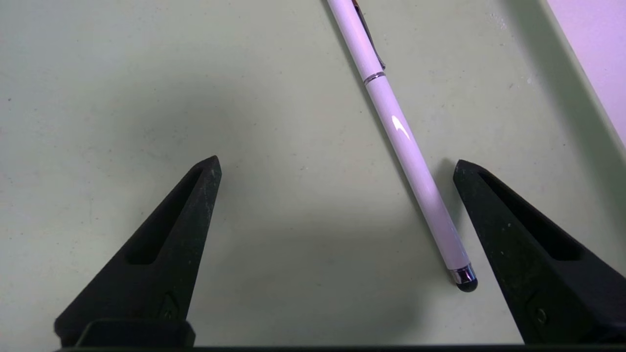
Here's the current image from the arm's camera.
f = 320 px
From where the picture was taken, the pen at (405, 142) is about 12 centimetres away.
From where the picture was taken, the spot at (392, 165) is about 13 centimetres away.
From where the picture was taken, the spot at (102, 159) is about 14 centimetres away.
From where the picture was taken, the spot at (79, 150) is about 14 centimetres away.
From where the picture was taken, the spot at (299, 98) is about 13 centimetres away.
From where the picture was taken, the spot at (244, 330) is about 13 centimetres away.
